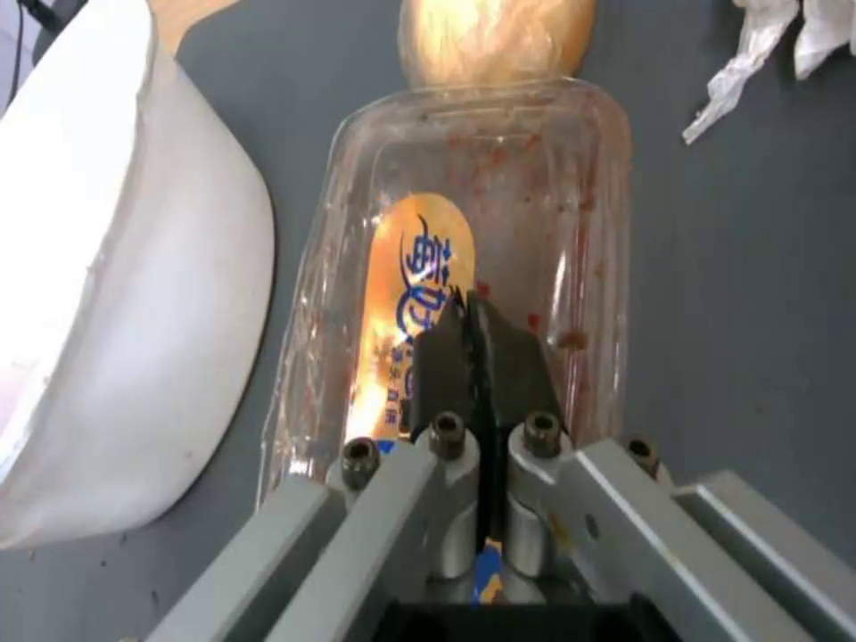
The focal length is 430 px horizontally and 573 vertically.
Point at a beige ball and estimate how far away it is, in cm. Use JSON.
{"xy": [453, 41], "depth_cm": 16.5}
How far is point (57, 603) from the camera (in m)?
0.277
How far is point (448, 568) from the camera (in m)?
0.089
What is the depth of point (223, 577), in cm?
6.1
